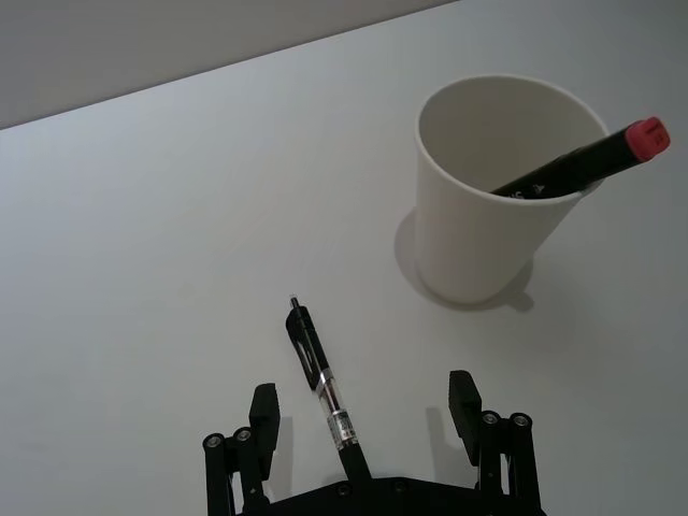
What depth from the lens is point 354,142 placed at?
0.35 metres

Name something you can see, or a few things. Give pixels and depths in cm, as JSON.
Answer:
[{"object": "pen", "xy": [320, 390], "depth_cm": 23.4}]

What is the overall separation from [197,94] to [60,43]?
11.0cm

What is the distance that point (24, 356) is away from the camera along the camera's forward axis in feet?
0.83

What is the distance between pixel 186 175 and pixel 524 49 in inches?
14.09

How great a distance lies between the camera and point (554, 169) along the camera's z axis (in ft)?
0.56

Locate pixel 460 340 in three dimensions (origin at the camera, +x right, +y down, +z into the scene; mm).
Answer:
(69, 53, 256)

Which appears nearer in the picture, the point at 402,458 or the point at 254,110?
the point at 402,458

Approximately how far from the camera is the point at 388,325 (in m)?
0.26

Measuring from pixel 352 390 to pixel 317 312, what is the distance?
5.3cm

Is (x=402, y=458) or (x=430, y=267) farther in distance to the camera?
(x=430, y=267)

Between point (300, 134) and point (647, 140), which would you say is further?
point (300, 134)

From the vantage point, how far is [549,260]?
0.29 meters

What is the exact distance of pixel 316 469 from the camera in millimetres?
221

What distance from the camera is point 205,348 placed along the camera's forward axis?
0.26 meters

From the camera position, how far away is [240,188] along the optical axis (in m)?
0.33

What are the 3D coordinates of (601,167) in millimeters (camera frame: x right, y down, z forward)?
(93, -31, 152)

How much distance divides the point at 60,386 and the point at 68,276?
7.7 cm
